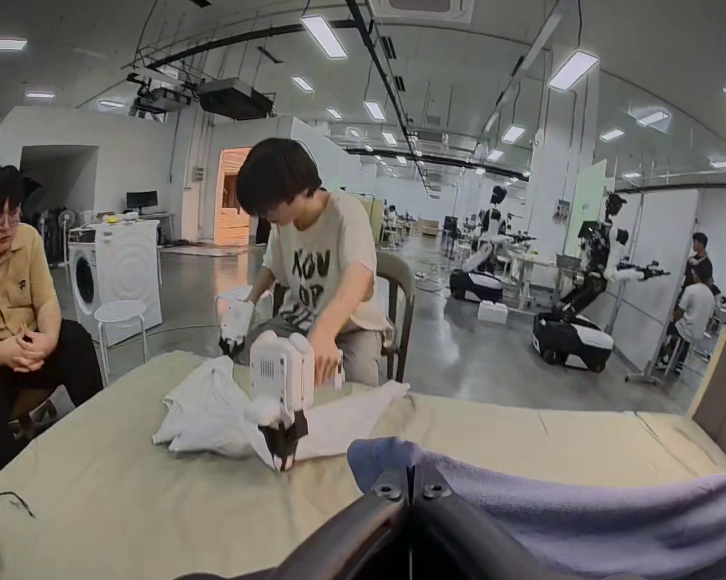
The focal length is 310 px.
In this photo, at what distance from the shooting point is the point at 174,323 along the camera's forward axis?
95.26 inches

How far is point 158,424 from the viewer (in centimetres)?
59.7

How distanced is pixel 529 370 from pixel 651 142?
705.5cm

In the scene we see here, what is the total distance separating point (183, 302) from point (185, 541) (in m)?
3.117

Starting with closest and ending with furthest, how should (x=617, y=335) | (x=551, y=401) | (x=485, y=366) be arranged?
(x=551, y=401)
(x=485, y=366)
(x=617, y=335)

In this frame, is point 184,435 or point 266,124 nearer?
point 184,435

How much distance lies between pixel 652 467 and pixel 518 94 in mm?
6981

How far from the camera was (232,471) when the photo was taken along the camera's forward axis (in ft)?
1.645

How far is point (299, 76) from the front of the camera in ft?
19.718

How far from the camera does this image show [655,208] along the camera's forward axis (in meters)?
2.060

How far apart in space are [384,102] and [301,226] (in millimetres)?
6941

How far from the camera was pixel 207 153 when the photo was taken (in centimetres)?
651.2

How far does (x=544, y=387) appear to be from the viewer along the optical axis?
1835 millimetres

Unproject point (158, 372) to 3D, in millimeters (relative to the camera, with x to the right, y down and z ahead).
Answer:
(-635, 225, 812)

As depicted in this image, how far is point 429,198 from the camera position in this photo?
7112mm

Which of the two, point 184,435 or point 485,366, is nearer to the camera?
point 184,435

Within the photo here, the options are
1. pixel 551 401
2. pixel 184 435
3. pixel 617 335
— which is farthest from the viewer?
pixel 617 335

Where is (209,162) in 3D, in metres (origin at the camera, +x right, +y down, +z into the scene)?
(-3.641, -3.060, 6.540)

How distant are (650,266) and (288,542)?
2850mm

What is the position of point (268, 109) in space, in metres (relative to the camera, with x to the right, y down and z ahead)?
(-2.221, -4.089, 6.241)

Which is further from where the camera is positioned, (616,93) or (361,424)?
(616,93)

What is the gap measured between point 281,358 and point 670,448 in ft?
3.526

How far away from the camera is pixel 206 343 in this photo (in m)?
2.093
